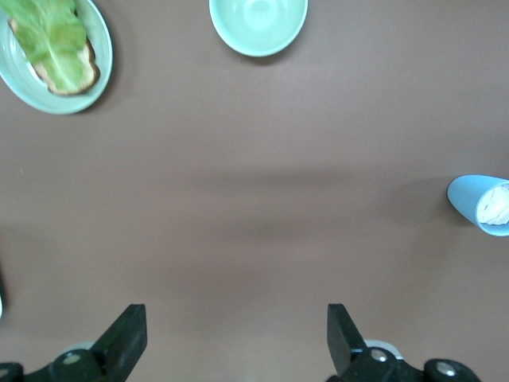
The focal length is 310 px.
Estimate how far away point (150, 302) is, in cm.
62.2
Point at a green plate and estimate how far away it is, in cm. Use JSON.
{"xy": [18, 75], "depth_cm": 50.8}
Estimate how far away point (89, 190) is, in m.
0.568
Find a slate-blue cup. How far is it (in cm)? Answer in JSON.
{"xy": [467, 190], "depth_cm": 45.9}
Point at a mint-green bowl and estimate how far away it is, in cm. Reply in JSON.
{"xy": [257, 28], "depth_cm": 46.5}
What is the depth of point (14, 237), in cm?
60.7
